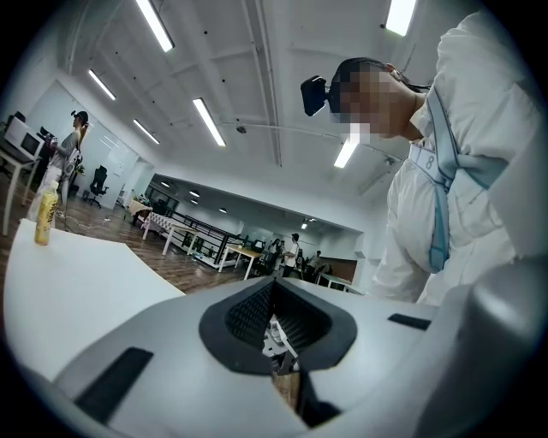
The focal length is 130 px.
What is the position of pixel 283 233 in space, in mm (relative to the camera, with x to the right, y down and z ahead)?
(373, 652, 4835)

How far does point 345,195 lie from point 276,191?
1.837 m

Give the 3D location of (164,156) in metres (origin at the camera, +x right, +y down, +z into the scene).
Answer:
(-4.556, -2.505, 4.176)

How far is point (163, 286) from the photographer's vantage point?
40.6 centimetres

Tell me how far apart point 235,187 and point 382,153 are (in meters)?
3.398

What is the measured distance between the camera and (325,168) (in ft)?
9.826

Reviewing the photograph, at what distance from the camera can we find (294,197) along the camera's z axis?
10.720ft

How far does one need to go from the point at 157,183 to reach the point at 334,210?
7.250 metres

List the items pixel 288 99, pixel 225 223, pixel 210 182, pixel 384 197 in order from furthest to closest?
pixel 225 223, pixel 210 182, pixel 384 197, pixel 288 99

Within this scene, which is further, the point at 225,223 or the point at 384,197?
the point at 225,223

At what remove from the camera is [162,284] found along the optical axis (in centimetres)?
41.1

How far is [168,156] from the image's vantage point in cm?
416.7

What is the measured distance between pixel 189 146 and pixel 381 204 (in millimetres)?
6249

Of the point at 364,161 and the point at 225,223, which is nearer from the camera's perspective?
the point at 364,161

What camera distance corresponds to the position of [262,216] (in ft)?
16.366

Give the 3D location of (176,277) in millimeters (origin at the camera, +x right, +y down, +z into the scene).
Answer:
(-1480, 932, 1596)

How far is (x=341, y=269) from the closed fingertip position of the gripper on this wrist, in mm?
4305

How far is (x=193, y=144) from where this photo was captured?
3.731m

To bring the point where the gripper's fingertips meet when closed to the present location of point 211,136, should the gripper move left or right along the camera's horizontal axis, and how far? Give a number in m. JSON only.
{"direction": "left", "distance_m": 1.813}

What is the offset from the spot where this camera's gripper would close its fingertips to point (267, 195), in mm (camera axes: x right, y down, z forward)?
(-174, -611, 3237)

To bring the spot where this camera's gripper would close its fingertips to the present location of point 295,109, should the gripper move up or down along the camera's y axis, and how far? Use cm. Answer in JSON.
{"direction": "up", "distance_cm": 194.2}

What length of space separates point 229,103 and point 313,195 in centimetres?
287.7

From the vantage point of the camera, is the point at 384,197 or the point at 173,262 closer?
the point at 173,262

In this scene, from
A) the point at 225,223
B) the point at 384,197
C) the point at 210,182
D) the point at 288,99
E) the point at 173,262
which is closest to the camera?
the point at 288,99

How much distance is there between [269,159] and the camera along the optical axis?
349.1cm

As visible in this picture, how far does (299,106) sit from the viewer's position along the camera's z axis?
1.809 meters

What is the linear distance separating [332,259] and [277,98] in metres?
4.843
